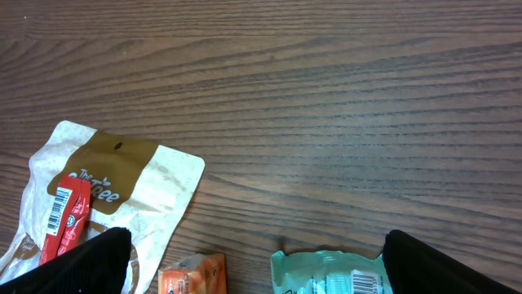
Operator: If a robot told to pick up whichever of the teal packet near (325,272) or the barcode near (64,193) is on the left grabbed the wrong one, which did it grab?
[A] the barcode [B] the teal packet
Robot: B
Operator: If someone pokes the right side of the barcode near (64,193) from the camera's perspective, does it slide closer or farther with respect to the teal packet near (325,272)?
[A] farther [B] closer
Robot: A
